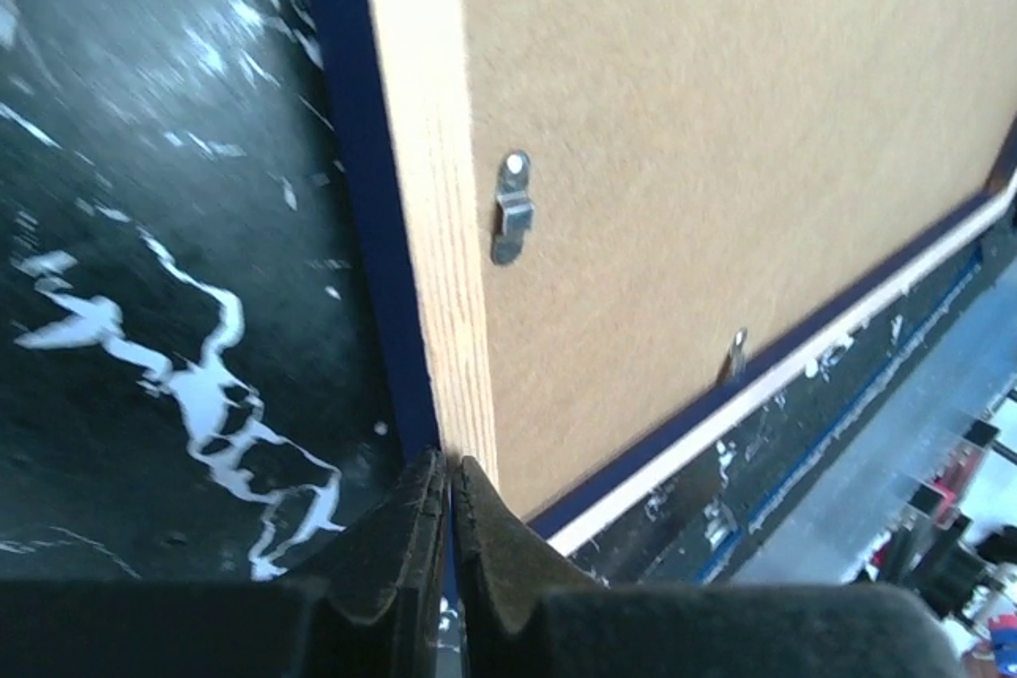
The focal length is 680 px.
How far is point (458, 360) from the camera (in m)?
0.138
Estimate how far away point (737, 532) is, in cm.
38.6
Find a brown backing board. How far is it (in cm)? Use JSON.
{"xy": [756, 133], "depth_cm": 19.0}
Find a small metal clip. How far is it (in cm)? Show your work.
Location: (513, 172)
Edge pixels: (509, 262), (520, 150)
Span in pixels = √((520 - 509)² + (262 - 150)²) = 113 px
Actual span ≈ 2.4 cm
Depth = focal length · actual span / span in pixels = 680 · 2.4 / 113 = 14.4 cm
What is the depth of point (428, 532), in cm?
10.6
